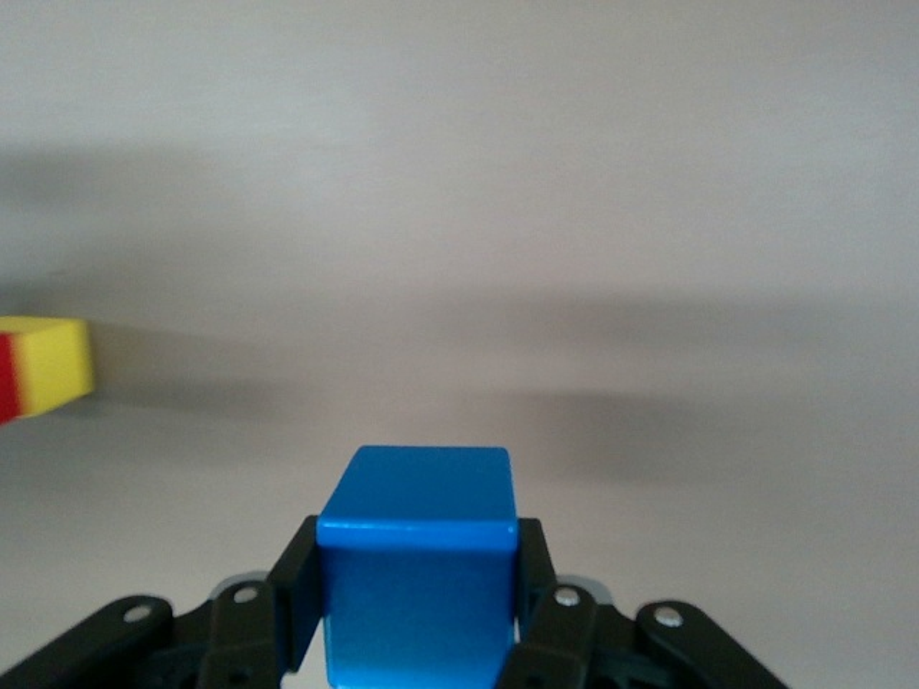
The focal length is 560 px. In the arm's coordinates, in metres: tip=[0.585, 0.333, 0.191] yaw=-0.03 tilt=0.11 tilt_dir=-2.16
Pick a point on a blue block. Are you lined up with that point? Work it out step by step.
Blue block: pixel (418, 561)
Where the gripper would land: (426, 548)
Error right in the picture ≈ 0.002 m
Error up in the picture ≈ 0.012 m, ignoring height (the point only appears below the landing spot because of the viewpoint)
Picture right, in the arm's axes = (cos(yaw), sin(yaw)) = (cos(-0.03), sin(-0.03)) = (1.000, -0.030)
Picture up, in the arm's axes = (-sin(yaw), cos(yaw)) = (0.030, 1.000)
Move = error right * picture right + error up * picture up = 0.002 * (1.000, -0.030) + 0.012 * (0.030, 1.000) = (0.002, 0.012) m
Target = tip + move = (0.585, 0.333) + (0.002, 0.012) = (0.587, 0.345) m
Length of the move = sqrt(0.002^2 + 0.012^2) = 0.012 m
Lined up (within 0.02 m)? 0.012 < 0.02, so yes
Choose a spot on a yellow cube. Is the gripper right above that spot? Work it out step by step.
Yellow cube: pixel (56, 366)
Where the gripper would land: (426, 548)
Error right in the picture ≈ -0.243 m
Error up in the picture ≈ 0.013 m
Picture right, in the arm's axes = (cos(yaw), sin(yaw)) = (cos(-0.03), sin(-0.03)) = (1.000, -0.030)
Picture up, in the arm's axes = (-sin(yaw), cos(yaw)) = (0.030, 1.000)
Move = error right * picture right + error up * picture up = -0.243 * (1.000, -0.030) + 0.013 * (0.030, 1.000) = (-0.243, 0.020) m
Target = tip + move = (0.585, 0.333) + (-0.243, 0.020) = (0.342, 0.353) m
Length of the move = sqrt((-0.243)^2 + 0.020^2) = 0.244 m
Lined up (within 0.02 m)? 0.244 >= 0.02, so no
